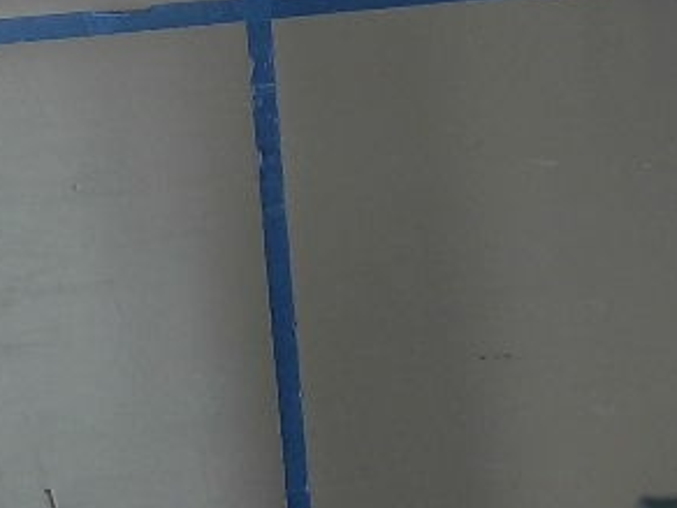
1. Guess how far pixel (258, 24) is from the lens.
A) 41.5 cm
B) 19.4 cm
A
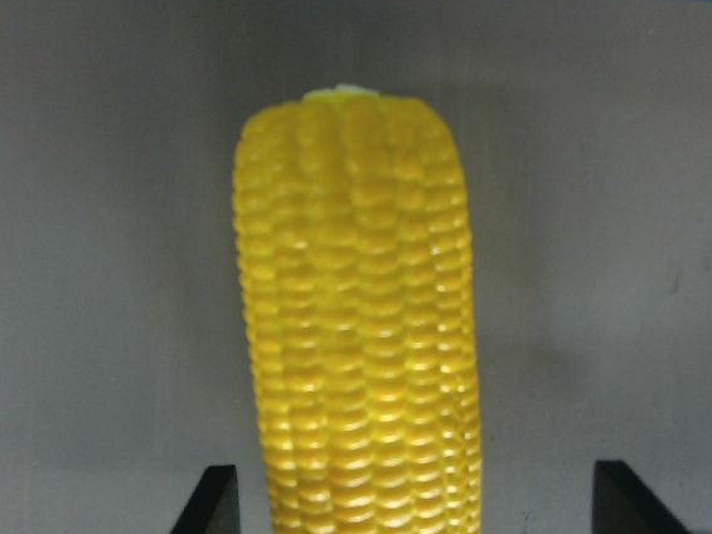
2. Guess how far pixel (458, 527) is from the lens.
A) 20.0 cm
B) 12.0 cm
B
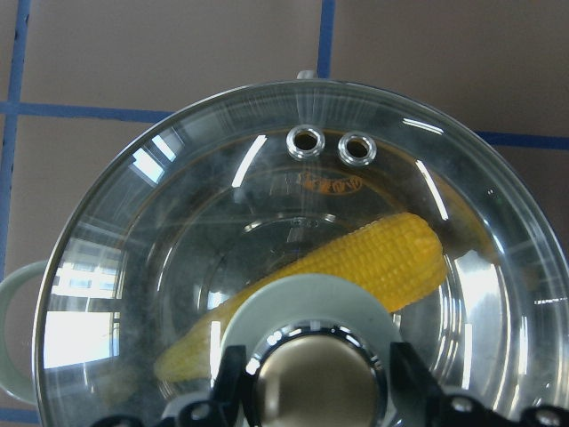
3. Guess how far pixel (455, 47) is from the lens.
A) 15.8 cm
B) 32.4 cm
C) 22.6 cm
B
